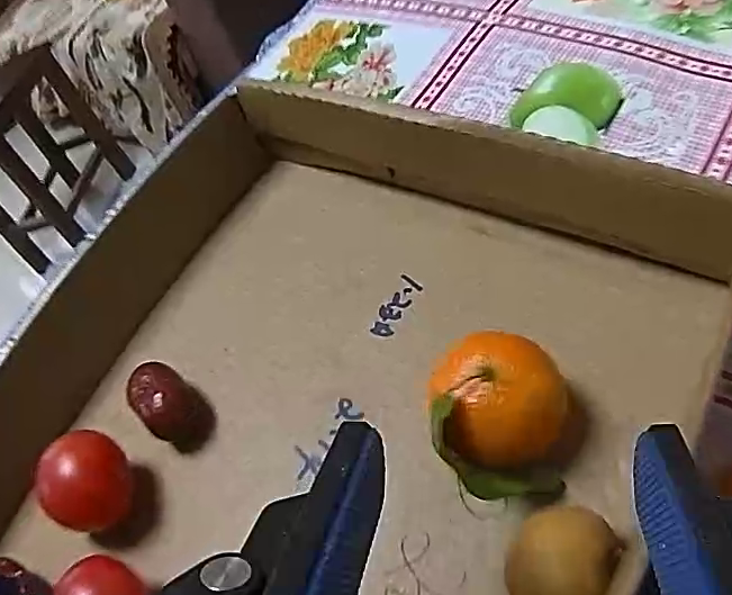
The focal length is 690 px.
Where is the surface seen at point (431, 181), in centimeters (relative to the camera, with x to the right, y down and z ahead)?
(2.2, -4.0, 23.5)

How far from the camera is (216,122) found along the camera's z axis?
10.46 inches

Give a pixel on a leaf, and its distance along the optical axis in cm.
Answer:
[503, 480], 16.1 cm

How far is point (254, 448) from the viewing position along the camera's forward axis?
207 millimetres

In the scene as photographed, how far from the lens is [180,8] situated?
1290mm

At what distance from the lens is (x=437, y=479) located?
7.06 inches

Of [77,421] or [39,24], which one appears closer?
[77,421]

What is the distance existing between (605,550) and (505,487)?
0.100 feet

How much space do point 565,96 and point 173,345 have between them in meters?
0.17

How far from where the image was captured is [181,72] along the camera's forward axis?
4.759ft

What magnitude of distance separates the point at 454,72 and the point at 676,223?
139 mm

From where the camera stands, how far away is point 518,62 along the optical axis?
26.7cm

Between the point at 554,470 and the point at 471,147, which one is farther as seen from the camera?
the point at 471,147

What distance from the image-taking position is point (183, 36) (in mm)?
1378

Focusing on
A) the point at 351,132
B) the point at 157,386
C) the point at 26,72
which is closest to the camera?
the point at 157,386

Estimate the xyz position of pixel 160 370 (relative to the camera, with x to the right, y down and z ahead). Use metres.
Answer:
(-0.067, 0.024, 0.217)

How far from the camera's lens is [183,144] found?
0.26 metres

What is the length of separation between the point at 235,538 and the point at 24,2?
8.738 ft
